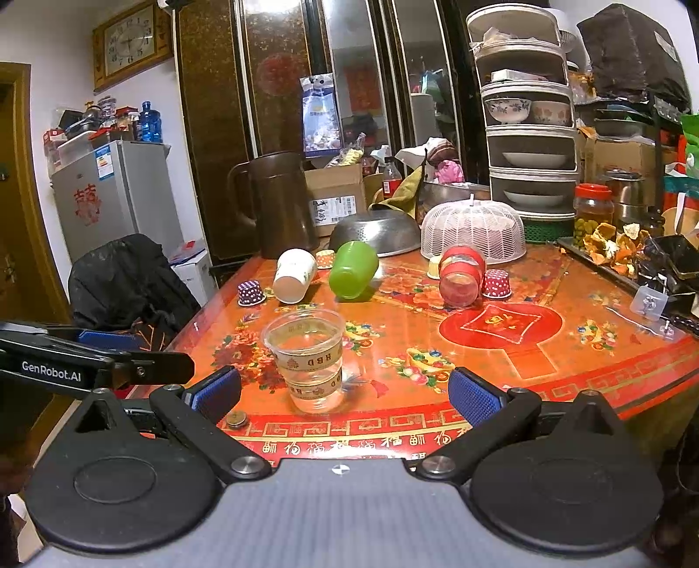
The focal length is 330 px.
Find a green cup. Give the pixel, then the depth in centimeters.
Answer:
(352, 269), 46.5 centimeters

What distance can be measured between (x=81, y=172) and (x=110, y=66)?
1032 millimetres

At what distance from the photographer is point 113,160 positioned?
1114 mm

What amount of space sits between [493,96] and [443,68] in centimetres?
76.8

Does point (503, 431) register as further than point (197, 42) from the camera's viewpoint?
No

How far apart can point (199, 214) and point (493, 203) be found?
1219 millimetres

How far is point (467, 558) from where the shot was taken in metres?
0.033

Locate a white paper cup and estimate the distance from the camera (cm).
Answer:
(293,276), 47.9 cm

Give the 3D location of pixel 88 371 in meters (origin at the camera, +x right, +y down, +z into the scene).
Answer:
(-0.114, 0.035, 0.108)

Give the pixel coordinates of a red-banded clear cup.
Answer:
(461, 276)

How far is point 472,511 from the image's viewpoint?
0.043 m

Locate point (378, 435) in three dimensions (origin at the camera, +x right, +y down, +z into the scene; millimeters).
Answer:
(28, 117, 246)

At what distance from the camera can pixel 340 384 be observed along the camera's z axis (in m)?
0.287

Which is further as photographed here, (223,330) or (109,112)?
(109,112)

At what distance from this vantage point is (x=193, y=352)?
40.7 cm

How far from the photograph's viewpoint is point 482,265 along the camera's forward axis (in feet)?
1.370

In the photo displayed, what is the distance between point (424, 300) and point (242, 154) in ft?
3.677

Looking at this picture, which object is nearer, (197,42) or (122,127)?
(197,42)

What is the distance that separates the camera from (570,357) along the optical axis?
279mm

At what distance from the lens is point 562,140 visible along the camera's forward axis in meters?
0.521
